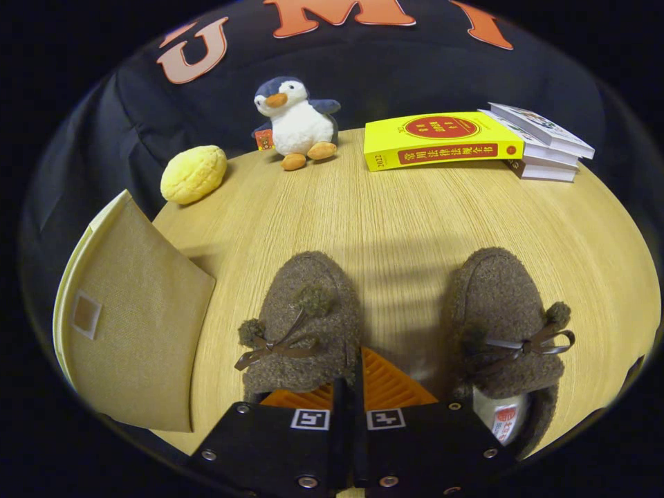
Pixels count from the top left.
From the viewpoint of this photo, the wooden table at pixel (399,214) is 10.7 inches away.
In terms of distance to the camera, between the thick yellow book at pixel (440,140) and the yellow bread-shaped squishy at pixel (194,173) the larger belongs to the yellow bread-shaped squishy.
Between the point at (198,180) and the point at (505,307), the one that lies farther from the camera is the point at (198,180).
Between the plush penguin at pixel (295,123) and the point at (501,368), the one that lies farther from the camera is the plush penguin at pixel (295,123).
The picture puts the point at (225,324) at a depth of 8.9 inches.
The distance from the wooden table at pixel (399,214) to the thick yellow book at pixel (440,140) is 6.3 inches.
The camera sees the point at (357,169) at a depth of 14.2 inches.
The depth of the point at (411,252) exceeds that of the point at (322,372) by 5.2 inches.
